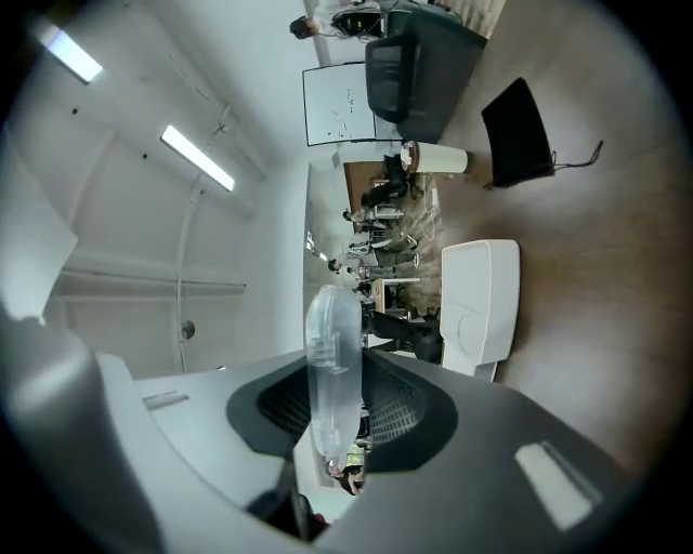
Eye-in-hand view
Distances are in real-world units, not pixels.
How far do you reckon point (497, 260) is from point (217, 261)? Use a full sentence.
distance from point (497, 260) to point (217, 261) is roughly 10.5 ft
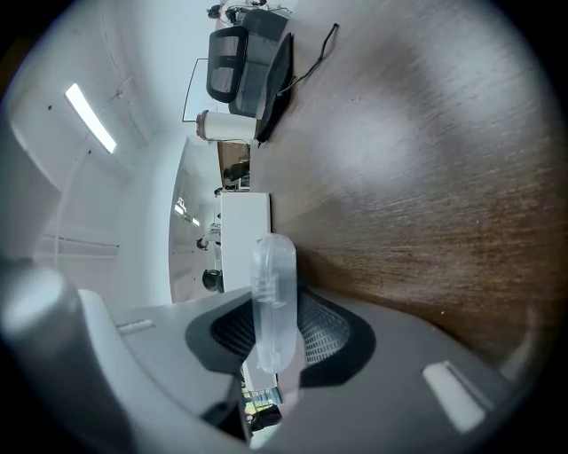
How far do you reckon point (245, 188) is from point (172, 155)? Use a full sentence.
distance from point (245, 188) to point (172, 155) is roughly 6.7 ft
